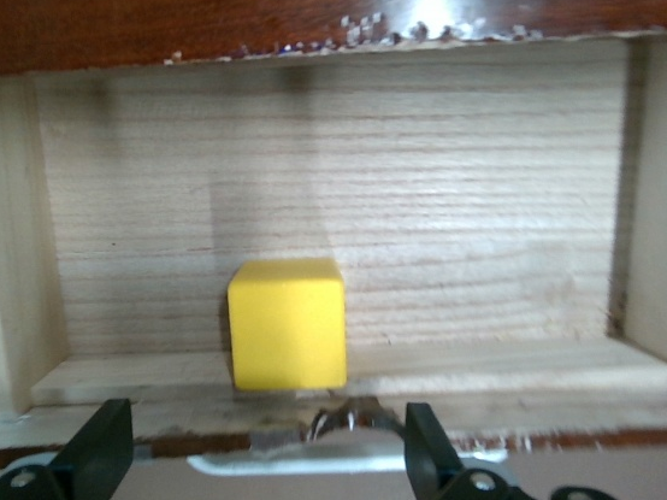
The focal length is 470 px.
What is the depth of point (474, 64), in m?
0.23
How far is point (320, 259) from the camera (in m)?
0.23
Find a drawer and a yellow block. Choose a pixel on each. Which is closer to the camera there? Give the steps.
Drawer: at (491, 188), depth ~ 23.5 cm
Yellow block: at (285, 303), depth ~ 19.6 cm
Compare the depths: 19.6 < 23.5
Closer to the camera: yellow block
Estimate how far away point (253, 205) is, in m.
0.23
